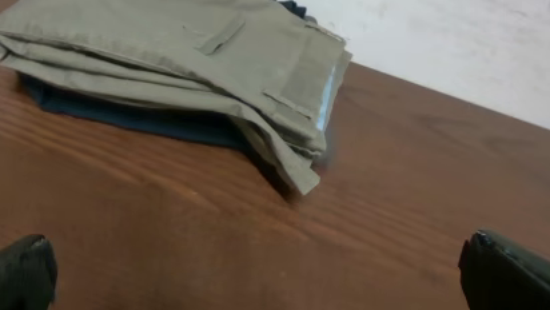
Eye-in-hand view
[request] Estimate the distance from the camera to the dark blue garment at (200,127). Give it in centimeters.
[reply] 37.8 centimetres
[request] For alignment with the dark blue garment at (200,127), is a left correction of the hand required?
[reply] yes
